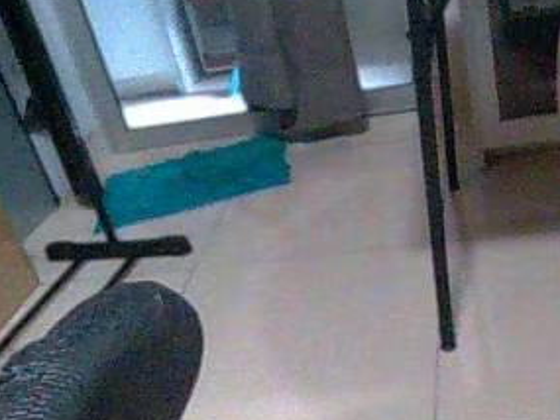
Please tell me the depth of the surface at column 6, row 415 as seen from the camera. Looks like 2.7 inches.
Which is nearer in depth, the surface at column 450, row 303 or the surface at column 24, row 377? That would be the surface at column 24, row 377.
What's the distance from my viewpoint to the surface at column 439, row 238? I'd say 47.1 inches.
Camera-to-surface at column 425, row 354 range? Estimated at 50.9 inches.
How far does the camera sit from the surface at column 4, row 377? Maybe 2.9 inches.
